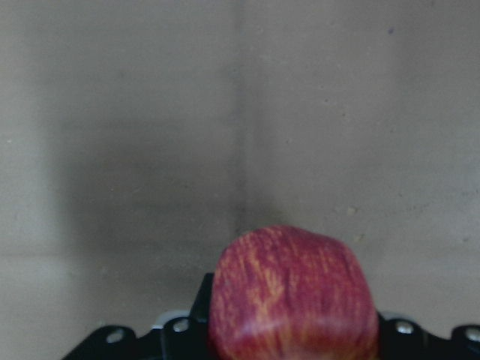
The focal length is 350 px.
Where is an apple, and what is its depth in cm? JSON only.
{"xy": [292, 298], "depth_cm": 10.1}
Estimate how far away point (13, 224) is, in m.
0.161
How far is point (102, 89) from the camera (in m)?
0.141
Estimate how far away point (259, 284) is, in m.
0.105
